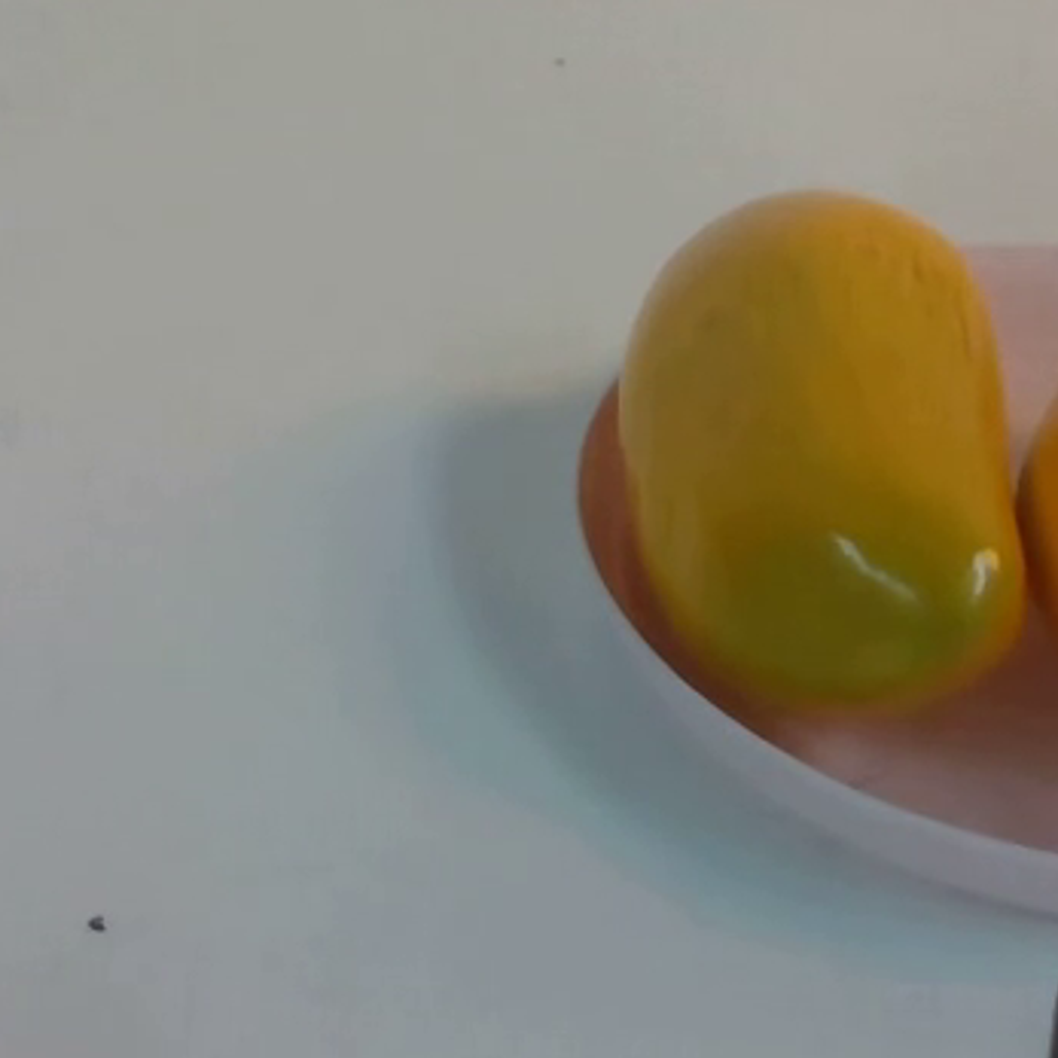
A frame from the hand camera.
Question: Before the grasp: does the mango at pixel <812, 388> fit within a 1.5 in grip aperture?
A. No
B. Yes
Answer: A.

